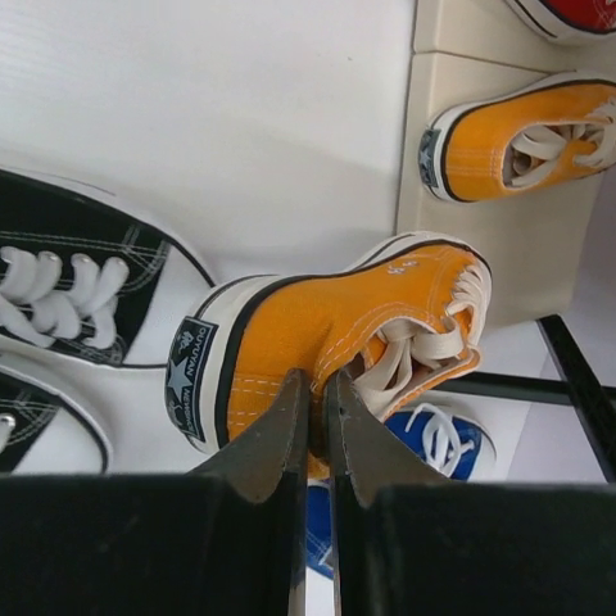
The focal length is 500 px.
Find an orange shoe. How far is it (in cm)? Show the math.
Pixel: (562, 128)
Opposite edges: (518, 91), (543, 187)
Size in the image = sqrt((543 - 518)^2 + (187 - 91)^2) = 99 px
Physical size ≈ 7.2 cm
Distance from the camera = focal length * physical size / size in the image = 500 * 7.2 / 99 = 36.4 cm
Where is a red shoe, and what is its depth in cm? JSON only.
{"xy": [566, 22], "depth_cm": 36.6}
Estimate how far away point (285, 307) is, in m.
0.16
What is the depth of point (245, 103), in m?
0.31
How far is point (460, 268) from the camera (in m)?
0.25
